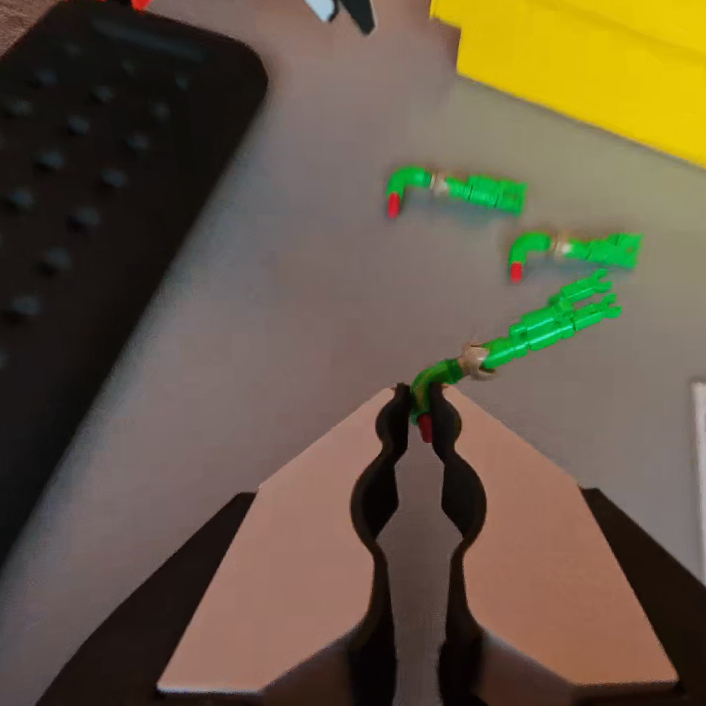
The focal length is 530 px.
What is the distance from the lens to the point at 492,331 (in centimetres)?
22.8

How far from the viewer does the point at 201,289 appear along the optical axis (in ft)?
0.76

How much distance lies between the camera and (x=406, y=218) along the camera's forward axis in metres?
0.26

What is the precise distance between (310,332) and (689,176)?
23.7cm

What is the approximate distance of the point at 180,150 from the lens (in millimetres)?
246

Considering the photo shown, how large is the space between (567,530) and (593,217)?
232 mm

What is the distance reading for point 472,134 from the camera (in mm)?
297

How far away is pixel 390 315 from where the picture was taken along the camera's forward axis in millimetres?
230

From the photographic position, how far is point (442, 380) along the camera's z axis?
15.4 cm

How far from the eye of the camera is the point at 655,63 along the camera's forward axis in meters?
0.27

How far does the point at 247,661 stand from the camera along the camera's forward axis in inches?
2.53

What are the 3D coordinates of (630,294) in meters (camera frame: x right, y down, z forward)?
(0.134, -0.027, 0.244)

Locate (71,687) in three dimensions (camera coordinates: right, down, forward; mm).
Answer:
(-34, 41, 64)

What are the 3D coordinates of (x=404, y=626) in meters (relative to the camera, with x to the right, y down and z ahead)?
(0.017, 0.090, 0.160)
